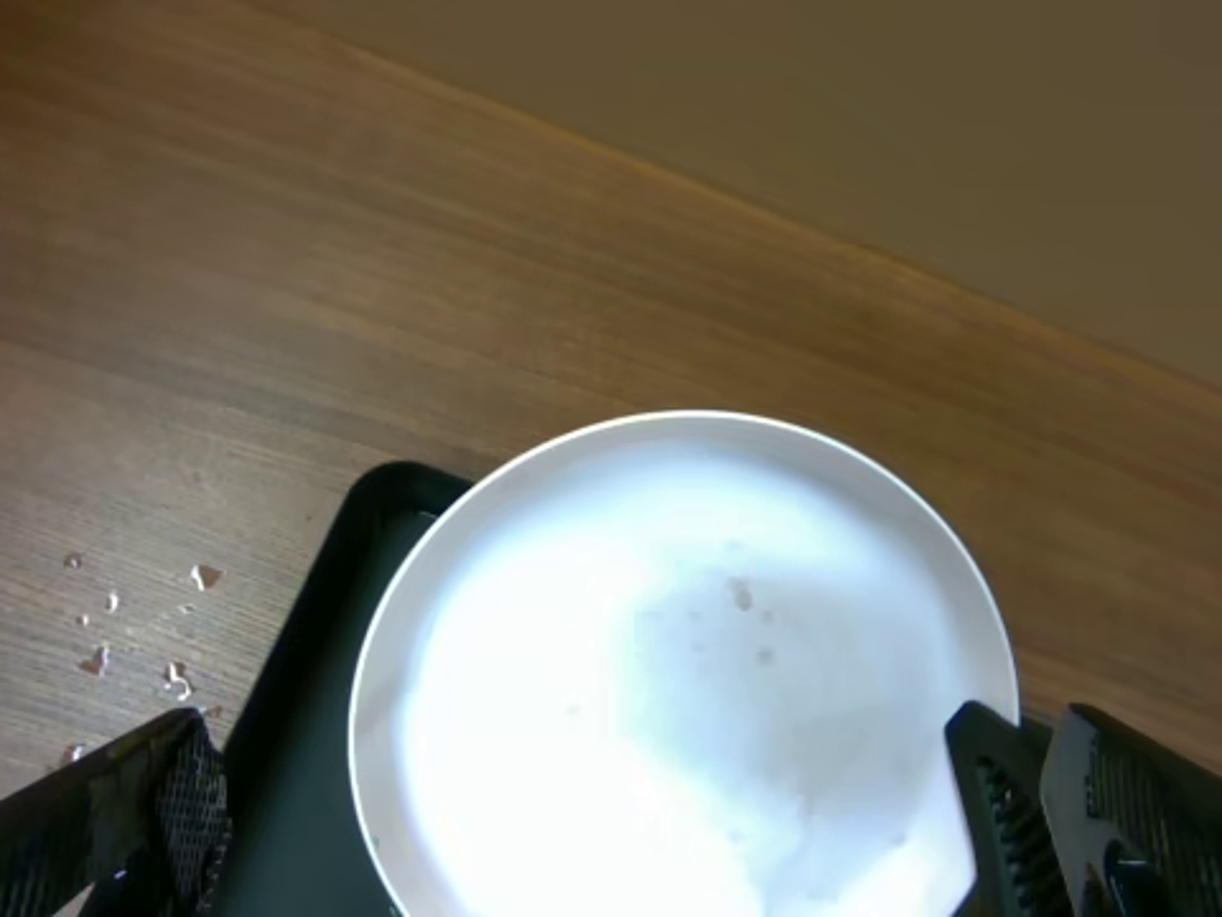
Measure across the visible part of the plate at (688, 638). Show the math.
True size ≈ 18.4 cm
Opposite edges: (360, 664), (1011, 664)
Apparent size = 1011 − 360 = 651 px
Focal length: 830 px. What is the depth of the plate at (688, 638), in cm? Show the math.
Distance from the camera = focal length × true size / apparent size = 830 × 18.4 / 651 = 23.5 cm
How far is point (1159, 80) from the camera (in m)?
0.399
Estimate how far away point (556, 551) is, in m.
0.237
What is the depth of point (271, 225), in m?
0.456
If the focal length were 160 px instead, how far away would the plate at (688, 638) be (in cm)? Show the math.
Distance from the camera = focal length × true size / apparent size = 160 × 18.4 / 651 = 4.5 cm
